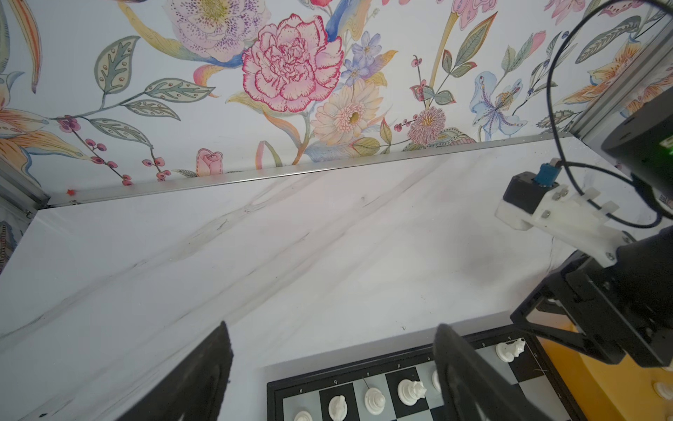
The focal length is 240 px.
### In order to align with the chessboard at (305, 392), should the arm translate left or right?
left

### What vertical offset, in the gripper frame, lies between the chessboard and the gripper's approach axis (inches)? Number only. Use signs: + is down.
7.0

### Determine the axial distance between the fingertips and the chessboard. Answer in inches. Number only.
2.8

